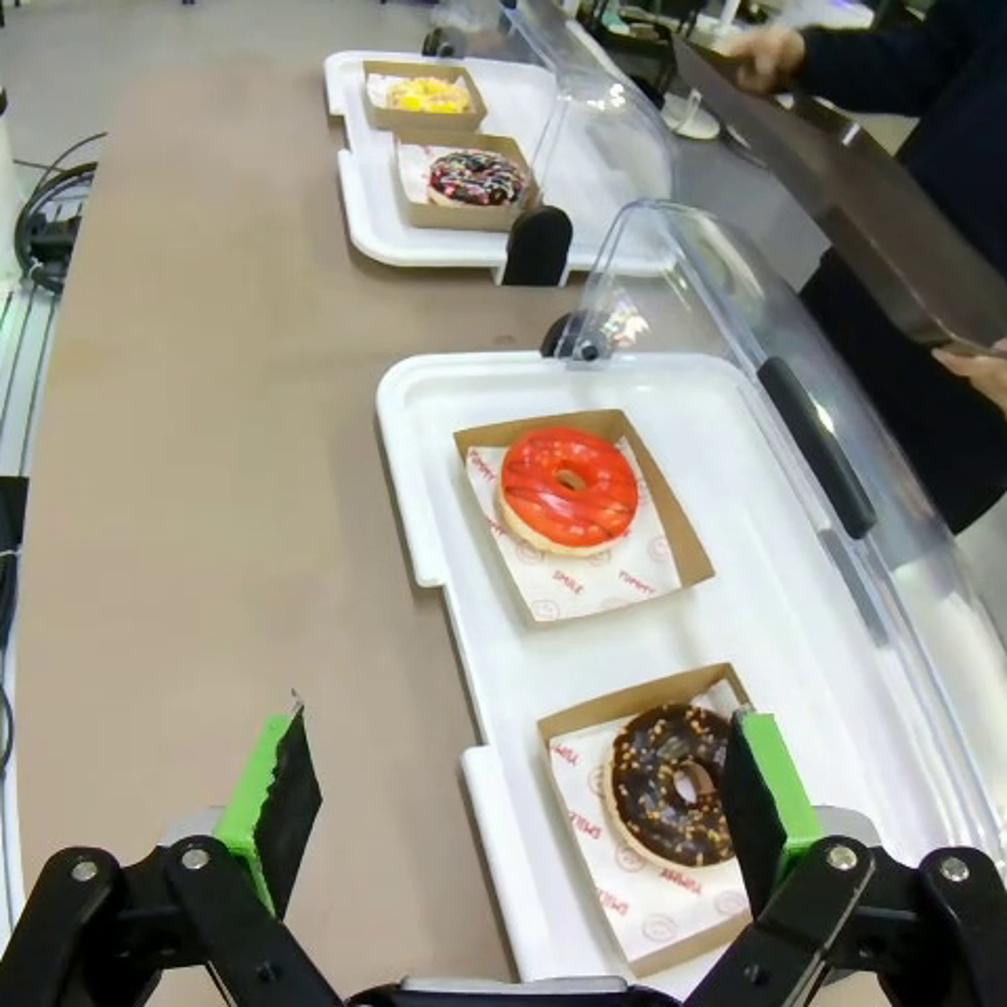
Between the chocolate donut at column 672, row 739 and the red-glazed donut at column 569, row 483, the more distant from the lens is the red-glazed donut.
